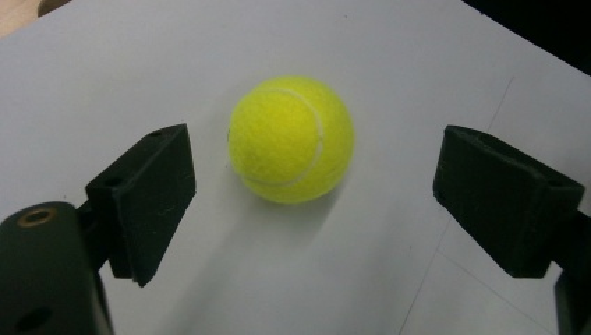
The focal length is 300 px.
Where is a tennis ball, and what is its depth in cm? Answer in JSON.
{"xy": [292, 140], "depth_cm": 13.2}
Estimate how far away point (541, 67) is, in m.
0.286
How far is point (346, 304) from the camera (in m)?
0.165
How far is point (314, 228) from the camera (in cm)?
17.9
